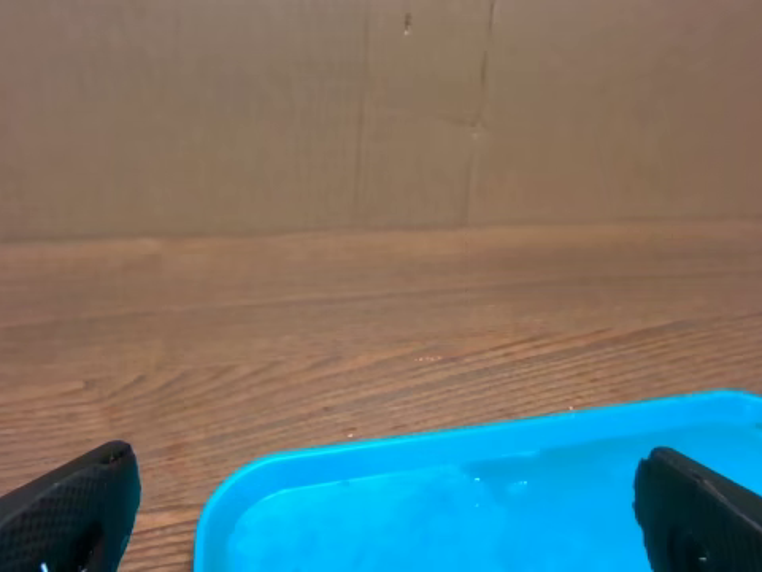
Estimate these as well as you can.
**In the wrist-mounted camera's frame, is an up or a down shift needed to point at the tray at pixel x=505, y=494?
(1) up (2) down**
(2)

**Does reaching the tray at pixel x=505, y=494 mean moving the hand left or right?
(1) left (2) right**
(2)

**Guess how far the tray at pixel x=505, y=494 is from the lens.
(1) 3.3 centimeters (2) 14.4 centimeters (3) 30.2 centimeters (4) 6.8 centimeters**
(3)

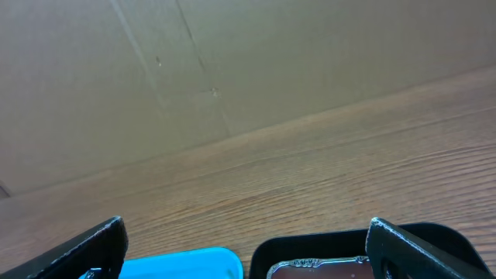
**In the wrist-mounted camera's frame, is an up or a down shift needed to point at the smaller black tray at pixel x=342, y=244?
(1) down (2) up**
(1)

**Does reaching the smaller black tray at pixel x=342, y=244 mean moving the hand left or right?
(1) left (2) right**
(2)

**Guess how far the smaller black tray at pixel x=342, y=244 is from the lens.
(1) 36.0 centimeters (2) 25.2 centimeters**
(2)

